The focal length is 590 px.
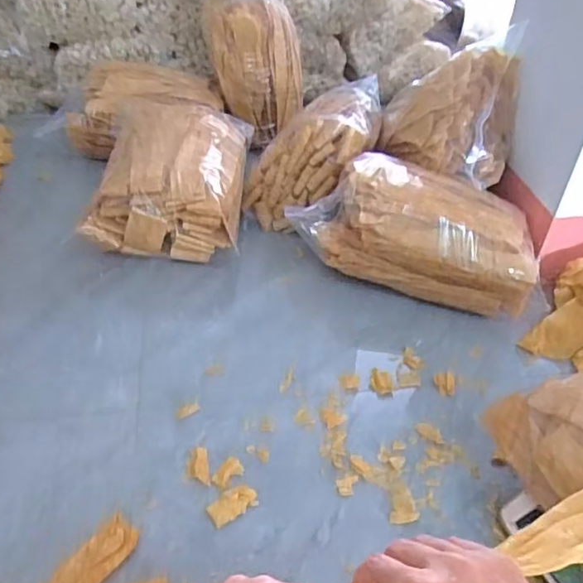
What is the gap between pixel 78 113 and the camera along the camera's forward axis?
4.932ft

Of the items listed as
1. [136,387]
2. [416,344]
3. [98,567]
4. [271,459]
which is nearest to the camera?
[98,567]

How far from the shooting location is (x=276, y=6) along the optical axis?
144.5 centimetres

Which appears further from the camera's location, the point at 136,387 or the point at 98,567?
the point at 136,387

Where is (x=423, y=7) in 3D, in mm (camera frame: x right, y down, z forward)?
(416, -896, 1837)

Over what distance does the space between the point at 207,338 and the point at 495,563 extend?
0.853 metres

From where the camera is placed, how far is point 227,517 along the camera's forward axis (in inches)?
33.54

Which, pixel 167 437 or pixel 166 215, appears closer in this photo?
pixel 167 437

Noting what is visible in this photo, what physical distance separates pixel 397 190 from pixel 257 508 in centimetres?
64.0

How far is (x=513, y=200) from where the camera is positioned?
49.72 inches

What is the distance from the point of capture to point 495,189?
4.206ft

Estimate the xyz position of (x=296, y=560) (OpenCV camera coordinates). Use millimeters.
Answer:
(7, 369, 811)

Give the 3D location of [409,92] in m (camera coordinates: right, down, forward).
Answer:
(0.291, -0.491, 1.439)

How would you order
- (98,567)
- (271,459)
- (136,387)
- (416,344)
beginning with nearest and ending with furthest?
(98,567) < (271,459) < (136,387) < (416,344)

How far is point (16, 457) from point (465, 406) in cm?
74.4

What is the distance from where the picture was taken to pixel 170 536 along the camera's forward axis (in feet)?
2.719

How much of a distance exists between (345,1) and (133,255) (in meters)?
1.051

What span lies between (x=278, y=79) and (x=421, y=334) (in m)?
0.799

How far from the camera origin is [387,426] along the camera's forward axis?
985 millimetres

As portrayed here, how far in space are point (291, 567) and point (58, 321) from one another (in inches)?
25.96

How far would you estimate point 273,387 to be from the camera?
3.418ft

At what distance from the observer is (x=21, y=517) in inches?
32.99

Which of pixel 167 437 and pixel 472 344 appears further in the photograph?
pixel 472 344
